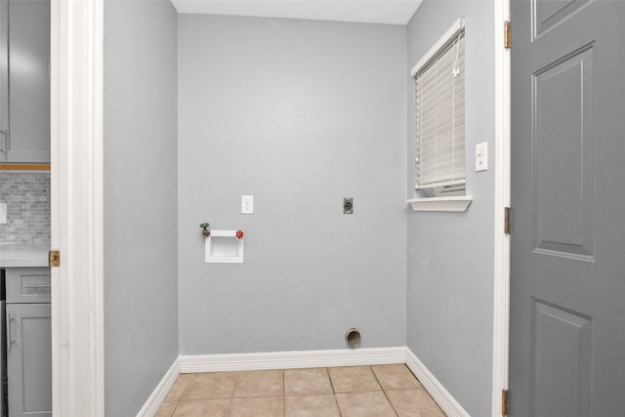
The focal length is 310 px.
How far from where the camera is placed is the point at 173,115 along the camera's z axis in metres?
2.05

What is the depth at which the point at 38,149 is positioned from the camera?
4.97 ft

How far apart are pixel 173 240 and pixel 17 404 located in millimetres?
1017

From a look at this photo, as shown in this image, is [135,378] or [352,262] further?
[352,262]

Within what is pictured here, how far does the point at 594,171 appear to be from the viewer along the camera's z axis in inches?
36.4

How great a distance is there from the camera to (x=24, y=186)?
1.80 meters

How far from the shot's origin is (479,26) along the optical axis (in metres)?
1.41

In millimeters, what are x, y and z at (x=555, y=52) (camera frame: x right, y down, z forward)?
(824, -530, 1051)

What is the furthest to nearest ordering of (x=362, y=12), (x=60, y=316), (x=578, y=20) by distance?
(x=362, y=12), (x=60, y=316), (x=578, y=20)

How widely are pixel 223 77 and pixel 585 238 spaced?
7.02ft

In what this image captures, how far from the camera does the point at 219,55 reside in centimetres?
215

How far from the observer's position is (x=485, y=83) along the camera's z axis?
137 cm

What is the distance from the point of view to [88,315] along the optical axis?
1188 mm

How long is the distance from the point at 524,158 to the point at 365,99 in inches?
50.2

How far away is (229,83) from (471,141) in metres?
1.60

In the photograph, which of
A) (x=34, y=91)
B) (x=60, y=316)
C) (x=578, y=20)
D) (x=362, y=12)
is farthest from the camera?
(x=362, y=12)

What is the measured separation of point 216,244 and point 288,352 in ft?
3.00

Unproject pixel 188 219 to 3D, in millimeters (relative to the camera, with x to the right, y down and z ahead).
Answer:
(-854, 74, 2141)

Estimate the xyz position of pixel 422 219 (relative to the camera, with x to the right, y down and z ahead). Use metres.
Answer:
(0.72, 0.07, 2.02)

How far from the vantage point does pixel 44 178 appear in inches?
72.4

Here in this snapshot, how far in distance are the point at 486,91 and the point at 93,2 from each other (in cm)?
164

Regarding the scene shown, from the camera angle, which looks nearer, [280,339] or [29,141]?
[29,141]

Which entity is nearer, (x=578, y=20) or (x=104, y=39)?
(x=578, y=20)
